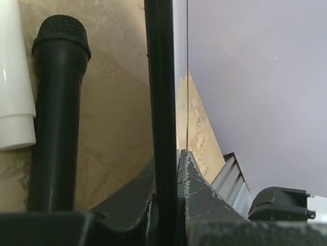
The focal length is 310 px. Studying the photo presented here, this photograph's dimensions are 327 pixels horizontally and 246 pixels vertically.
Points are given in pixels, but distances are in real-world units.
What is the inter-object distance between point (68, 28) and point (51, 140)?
3.92 inches

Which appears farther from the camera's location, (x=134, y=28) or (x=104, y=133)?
(x=134, y=28)

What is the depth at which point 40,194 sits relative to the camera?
0.229 m

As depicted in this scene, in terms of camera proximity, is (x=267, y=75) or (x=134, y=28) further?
(x=267, y=75)

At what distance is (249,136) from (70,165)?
486mm

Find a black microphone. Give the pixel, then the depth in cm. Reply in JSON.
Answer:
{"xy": [57, 123], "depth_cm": 24.9}

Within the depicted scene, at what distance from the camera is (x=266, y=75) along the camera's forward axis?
0.609 m

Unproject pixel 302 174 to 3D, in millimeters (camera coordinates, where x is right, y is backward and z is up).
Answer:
(294, -628, -110)

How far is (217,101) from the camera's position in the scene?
66.7 cm

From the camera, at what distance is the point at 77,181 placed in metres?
0.286

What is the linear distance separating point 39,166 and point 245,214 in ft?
1.620

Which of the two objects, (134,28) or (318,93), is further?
(318,93)

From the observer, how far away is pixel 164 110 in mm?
79

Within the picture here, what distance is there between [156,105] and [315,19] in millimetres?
584

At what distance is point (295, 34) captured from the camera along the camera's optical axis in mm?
569

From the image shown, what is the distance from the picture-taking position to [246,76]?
62.8cm

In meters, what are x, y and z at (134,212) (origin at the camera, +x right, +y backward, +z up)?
(-0.007, -0.075, -0.021)

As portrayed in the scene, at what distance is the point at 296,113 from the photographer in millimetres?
603
